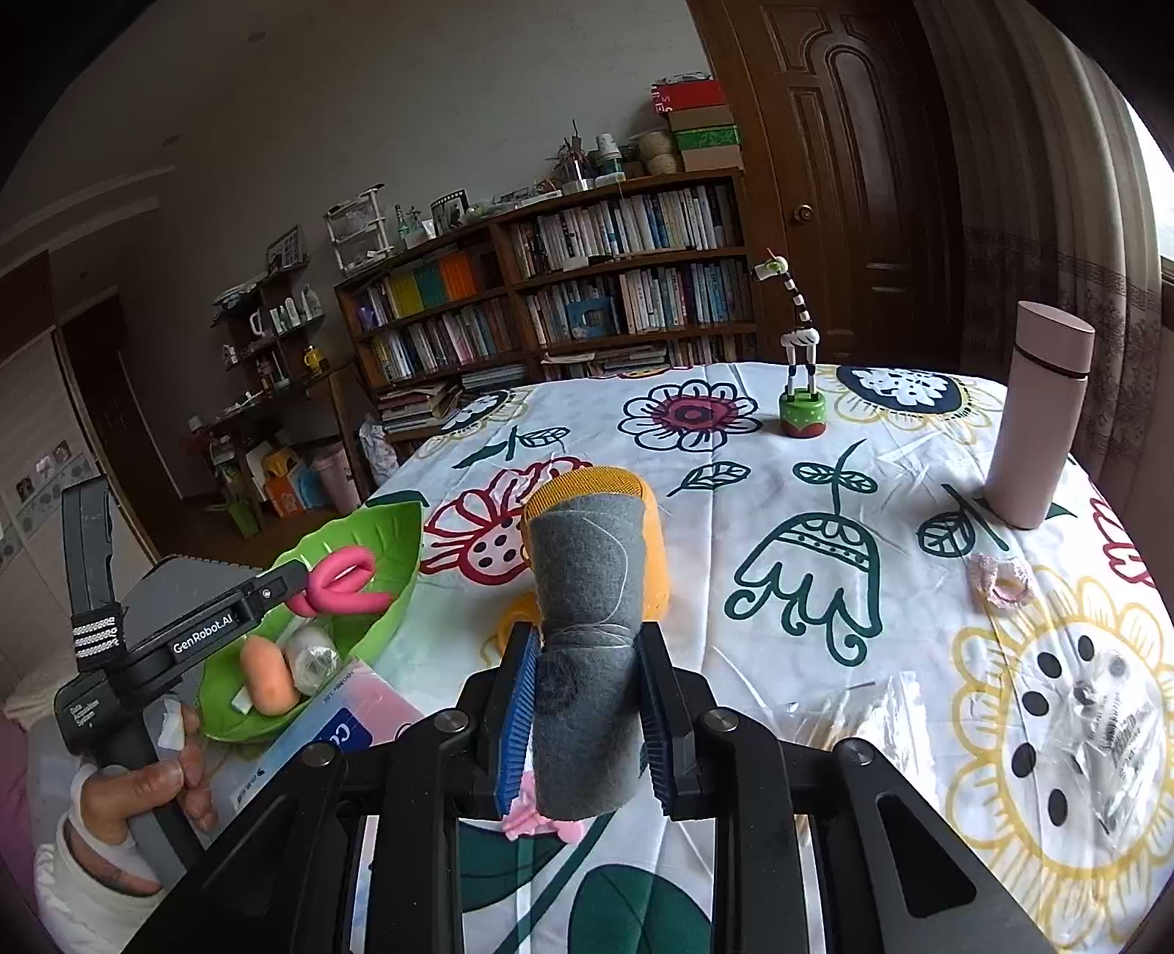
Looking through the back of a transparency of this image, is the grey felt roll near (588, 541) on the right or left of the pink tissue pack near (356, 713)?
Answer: left
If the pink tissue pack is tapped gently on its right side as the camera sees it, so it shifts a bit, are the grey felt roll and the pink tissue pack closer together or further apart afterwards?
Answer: further apart
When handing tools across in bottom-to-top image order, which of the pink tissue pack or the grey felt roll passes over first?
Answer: the pink tissue pack
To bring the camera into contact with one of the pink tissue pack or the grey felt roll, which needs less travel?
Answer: the grey felt roll
